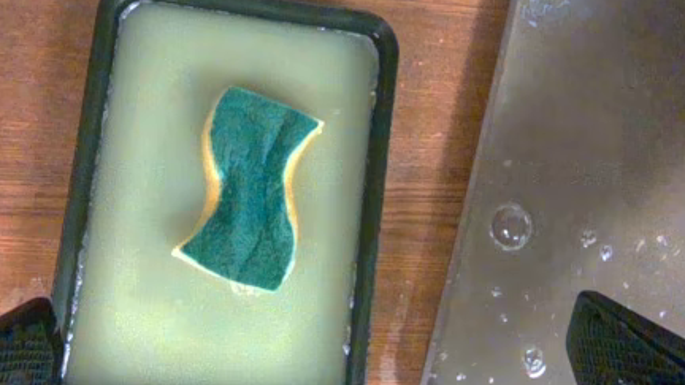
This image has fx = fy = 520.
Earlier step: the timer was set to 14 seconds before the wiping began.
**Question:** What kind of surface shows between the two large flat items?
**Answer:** It is a reddish-brown wooden surface with visible grain.

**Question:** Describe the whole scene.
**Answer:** A green sponge with yellowish sides and a narrowed middle lies in a pale green rectangular tray with a dark rim, on a brown wooden surface. To the right is a grey, flat item dotted with clear droplets. Dark, ridged gripper fingers show at the lower left and lower right edges.

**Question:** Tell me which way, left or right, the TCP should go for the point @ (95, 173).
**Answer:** For alignment with the point @ (95, 173), the direction of travel is left.

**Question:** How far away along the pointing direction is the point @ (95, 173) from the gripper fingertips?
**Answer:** Depth-wise, along the approach, the point @ (95, 173) lies in front of the fingers by 21.9 cm.

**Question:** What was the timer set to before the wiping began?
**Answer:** 14 seconds

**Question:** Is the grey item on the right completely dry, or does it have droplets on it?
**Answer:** It has clear droplets scattered on it.

